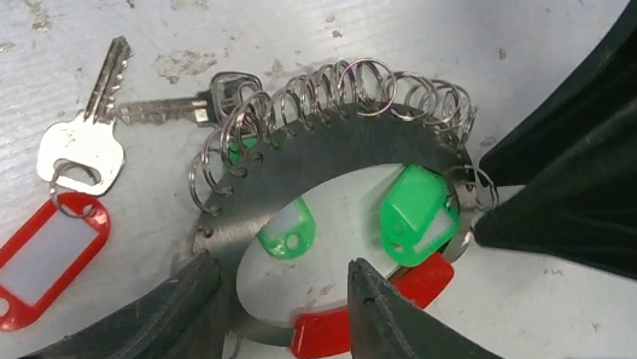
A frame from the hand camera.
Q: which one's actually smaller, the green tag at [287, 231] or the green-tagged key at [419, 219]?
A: The green tag.
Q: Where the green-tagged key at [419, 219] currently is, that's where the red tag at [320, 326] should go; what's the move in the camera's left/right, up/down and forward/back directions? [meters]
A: Right: 0.040 m, up: 0.041 m and forward: 0.010 m.
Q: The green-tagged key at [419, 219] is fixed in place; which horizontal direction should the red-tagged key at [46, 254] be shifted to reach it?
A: Right.
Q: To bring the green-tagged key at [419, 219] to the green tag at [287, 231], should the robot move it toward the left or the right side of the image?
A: Left.
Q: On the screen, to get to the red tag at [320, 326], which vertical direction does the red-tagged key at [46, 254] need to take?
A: Down.
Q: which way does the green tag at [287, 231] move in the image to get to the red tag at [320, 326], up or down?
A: Down.
